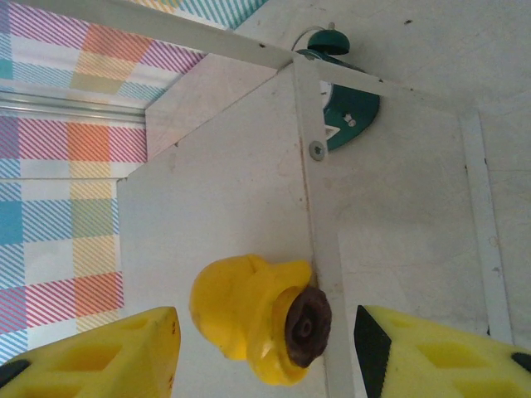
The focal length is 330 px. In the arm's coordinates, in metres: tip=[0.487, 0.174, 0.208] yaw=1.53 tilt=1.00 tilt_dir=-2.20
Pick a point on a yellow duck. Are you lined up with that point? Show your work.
Yellow duck: pixel (245, 319)
Spot straight below the gripper: (300, 313)
Gap right in the picture ~ -0.017 m
Gap up in the picture ~ -0.004 m
Picture right, in the arm's axes = (cos(yaw), sin(yaw)) = (cos(1.53), sin(1.53)) = (0.041, 0.999)
Picture up, in the arm's axes = (-sin(yaw), cos(yaw)) = (-0.999, 0.041)
Move = gap right * picture right + gap up * picture up = -0.017 * (0.041, 0.999) + (-0.004) * (-0.999, 0.041) = (0.003, -0.017) m
Target = tip + move = (0.487, 0.174) + (0.003, -0.017) = (0.490, 0.157) m
Distance to move = sqrt(0.003**2 + (-0.017)**2) = 0.017 m
Lined up (within 0.02 m)? 0.017 < 0.02, so yes
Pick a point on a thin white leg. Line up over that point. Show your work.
Thin white leg: pixel (319, 207)
Spot straight below the gripper: (300, 313)
Gap right in the picture ~ -0.009 m, ignoring height (the point only appears right of the landing spot because of the viewpoint)
Gap up in the picture ~ 0.033 m
Picture right, in the arm's axes = (cos(yaw), sin(yaw)) = (cos(1.53), sin(1.53)) = (0.041, 0.999)
Picture up, in the arm's axes = (-sin(yaw), cos(yaw)) = (-0.999, 0.041)
Move = gap right * picture right + gap up * picture up = -0.009 * (0.041, 0.999) + 0.033 * (-0.999, 0.041) = (-0.033, -0.008) m
Target = tip + move = (0.487, 0.174) + (-0.033, -0.008) = (0.454, 0.166) m
Distance to move = sqrt((-0.033)**2 + (-0.008)**2) = 0.034 m
Already lined up (within 0.02 m)? 0.034 >= 0.02, so no
